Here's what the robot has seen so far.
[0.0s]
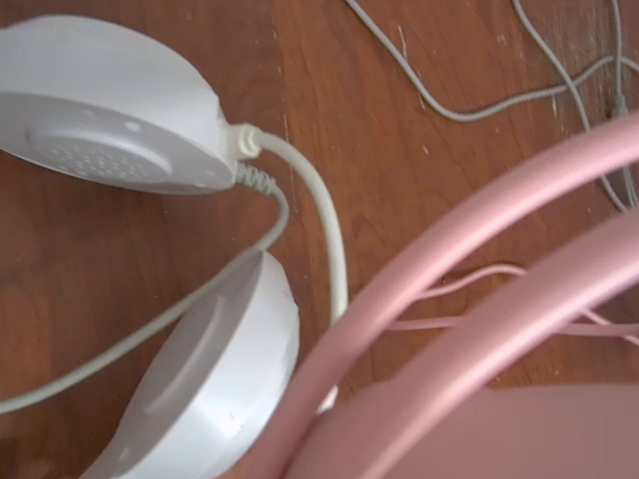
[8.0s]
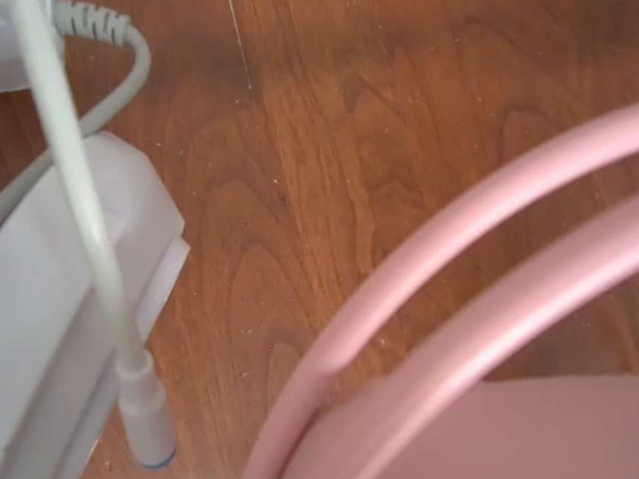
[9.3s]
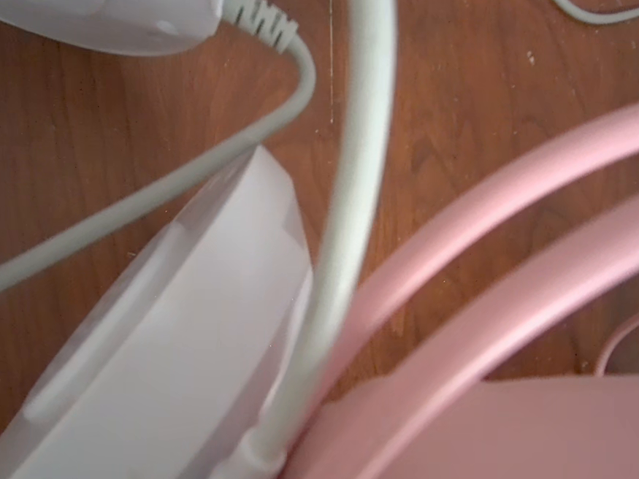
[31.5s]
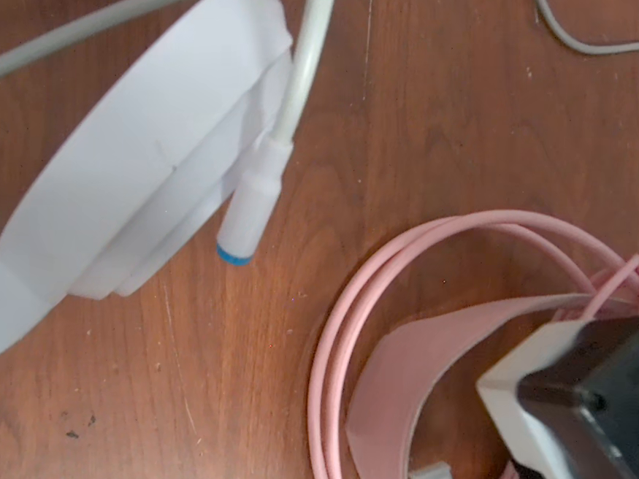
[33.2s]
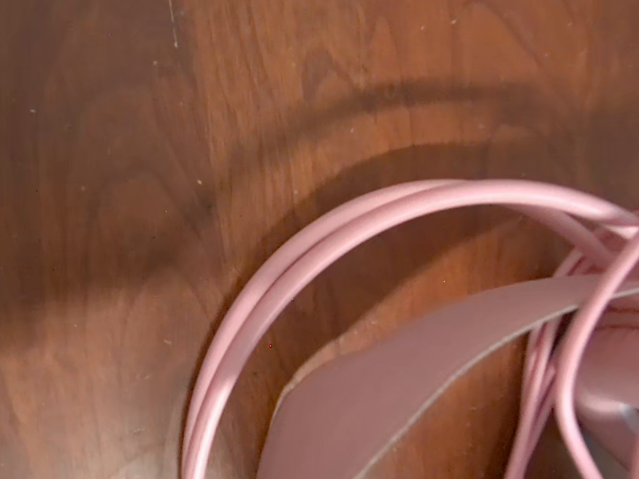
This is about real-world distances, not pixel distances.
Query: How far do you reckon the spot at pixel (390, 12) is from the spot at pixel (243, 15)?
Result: Around 0.05m.
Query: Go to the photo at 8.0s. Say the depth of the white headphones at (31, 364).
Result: Around 0.08m.
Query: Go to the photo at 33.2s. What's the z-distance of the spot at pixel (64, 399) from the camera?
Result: Around 0.13m.
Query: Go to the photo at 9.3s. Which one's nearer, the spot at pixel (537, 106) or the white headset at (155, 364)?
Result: The white headset at (155, 364).
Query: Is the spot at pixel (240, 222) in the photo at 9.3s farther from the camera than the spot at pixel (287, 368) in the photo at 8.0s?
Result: No.
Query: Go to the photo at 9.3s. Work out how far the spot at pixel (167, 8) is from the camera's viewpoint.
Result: Around 0.11m.
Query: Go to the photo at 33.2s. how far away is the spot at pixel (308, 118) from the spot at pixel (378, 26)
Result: Around 0.04m.
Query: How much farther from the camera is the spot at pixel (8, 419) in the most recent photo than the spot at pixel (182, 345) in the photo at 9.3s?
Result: 0.06m.
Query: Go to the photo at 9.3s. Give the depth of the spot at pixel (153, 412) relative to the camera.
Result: Around 0.06m.
